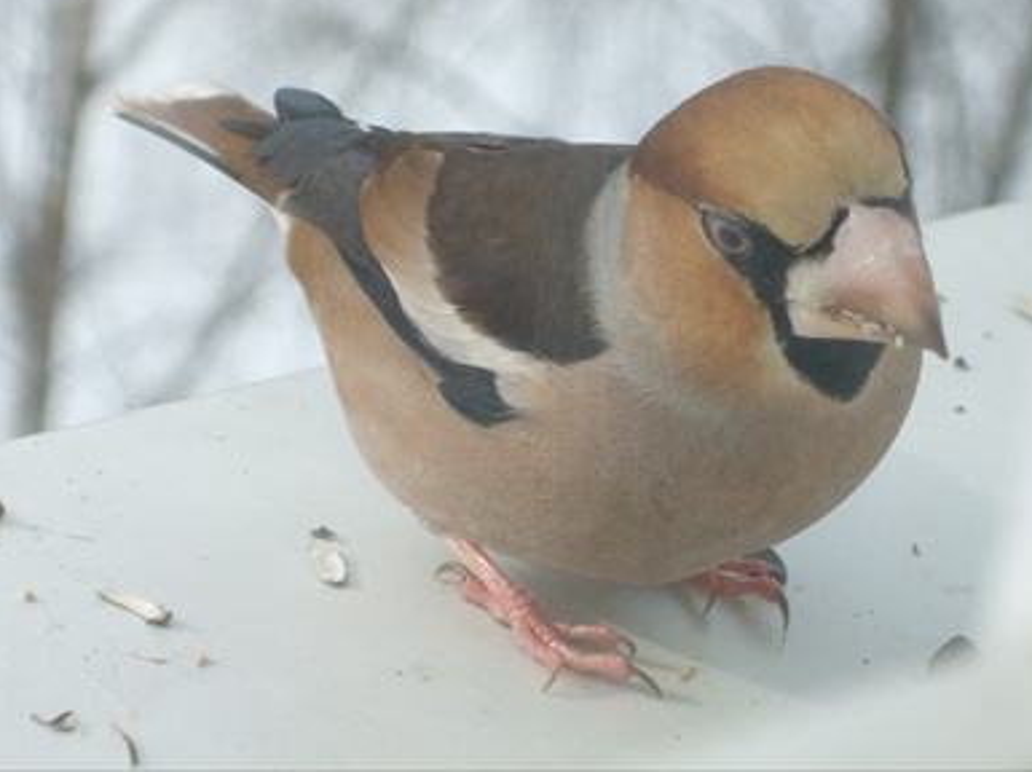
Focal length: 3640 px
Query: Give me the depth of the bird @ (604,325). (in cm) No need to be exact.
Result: About 58 centimeters.
